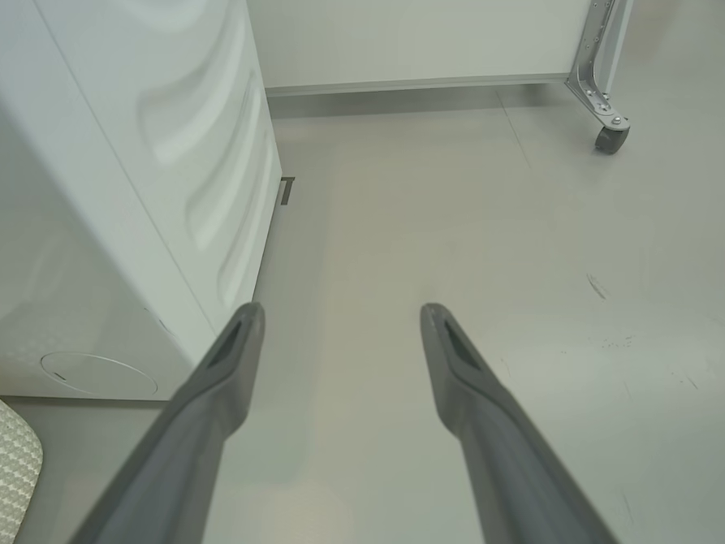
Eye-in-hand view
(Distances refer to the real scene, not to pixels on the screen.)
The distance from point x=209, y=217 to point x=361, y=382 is 252mm.
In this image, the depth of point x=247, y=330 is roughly 95mm.
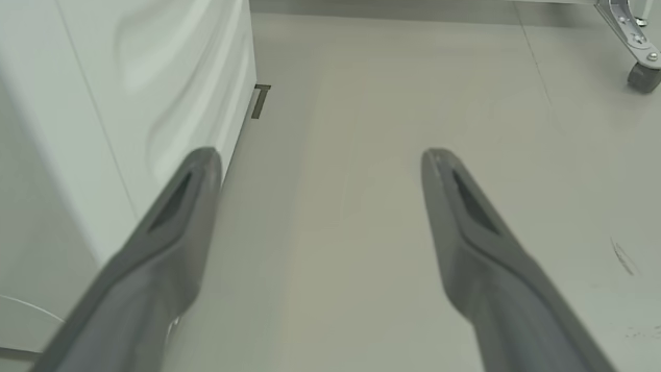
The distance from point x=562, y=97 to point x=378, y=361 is 541mm.
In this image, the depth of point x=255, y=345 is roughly 505mm.
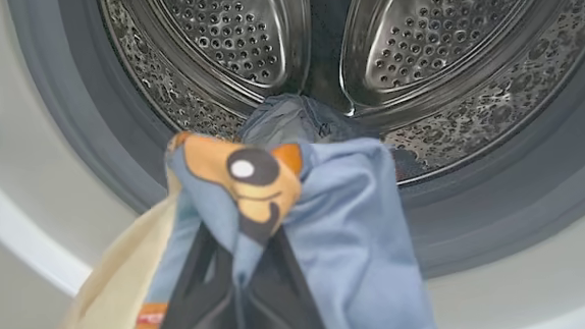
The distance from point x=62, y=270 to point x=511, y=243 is 278mm.
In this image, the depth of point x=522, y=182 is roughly 306mm.
